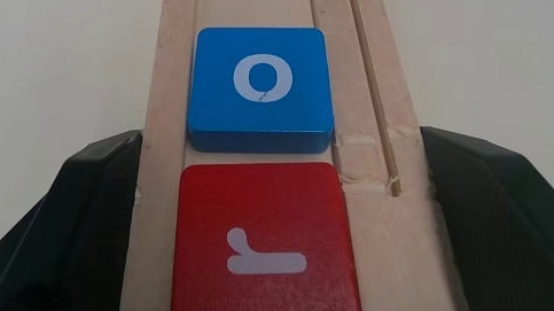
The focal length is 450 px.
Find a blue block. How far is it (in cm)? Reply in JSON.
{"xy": [260, 90], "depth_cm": 9.7}
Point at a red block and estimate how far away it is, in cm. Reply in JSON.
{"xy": [263, 270], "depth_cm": 7.6}
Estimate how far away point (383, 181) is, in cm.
9.1
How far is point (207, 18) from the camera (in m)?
0.12
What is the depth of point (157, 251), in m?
0.08
